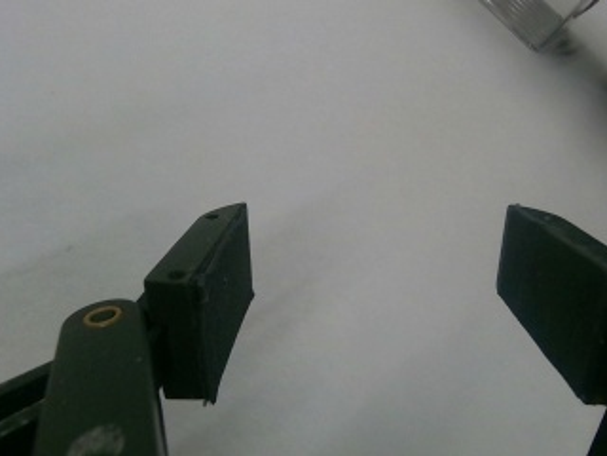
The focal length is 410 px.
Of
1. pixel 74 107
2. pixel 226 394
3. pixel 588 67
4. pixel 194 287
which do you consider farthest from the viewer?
pixel 588 67

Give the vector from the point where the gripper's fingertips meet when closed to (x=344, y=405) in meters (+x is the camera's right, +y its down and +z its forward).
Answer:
(-0.004, 0.056, 0.032)

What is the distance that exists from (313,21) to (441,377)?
204 mm

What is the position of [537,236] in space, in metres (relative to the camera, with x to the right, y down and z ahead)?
(0.052, 0.002, 0.088)

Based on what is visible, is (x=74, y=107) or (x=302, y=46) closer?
(x=74, y=107)

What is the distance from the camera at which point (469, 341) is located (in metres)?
0.173

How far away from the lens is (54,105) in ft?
0.535

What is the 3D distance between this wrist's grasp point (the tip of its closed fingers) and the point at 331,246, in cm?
6.2

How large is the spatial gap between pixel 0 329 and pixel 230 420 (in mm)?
72

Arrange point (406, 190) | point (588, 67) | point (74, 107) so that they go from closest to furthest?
point (74, 107)
point (406, 190)
point (588, 67)

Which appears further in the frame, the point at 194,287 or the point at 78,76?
the point at 78,76

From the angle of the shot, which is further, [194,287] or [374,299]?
[374,299]

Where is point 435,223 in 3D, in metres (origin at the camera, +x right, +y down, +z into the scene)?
(0.065, -0.002, 0.197)

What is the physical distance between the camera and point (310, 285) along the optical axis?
0.161 m

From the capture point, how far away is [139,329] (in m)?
0.068

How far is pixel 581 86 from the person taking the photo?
0.318 metres

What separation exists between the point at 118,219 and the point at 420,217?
0.427 ft

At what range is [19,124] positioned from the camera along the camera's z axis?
0.510 feet

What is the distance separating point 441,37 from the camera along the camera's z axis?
280 millimetres

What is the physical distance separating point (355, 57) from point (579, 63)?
23.5 cm

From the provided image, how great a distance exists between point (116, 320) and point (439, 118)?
0.215 m

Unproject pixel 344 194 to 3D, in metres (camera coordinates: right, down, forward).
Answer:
(0.019, -0.015, 0.188)

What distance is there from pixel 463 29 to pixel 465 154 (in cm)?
12.9

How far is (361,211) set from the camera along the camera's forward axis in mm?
186

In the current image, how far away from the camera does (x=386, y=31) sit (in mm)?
261

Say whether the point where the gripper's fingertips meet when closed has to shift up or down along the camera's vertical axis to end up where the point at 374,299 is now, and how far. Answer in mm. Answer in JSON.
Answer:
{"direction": "down", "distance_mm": 23}

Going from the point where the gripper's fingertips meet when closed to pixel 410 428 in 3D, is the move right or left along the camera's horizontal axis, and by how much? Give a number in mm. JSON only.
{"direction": "right", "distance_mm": 21}
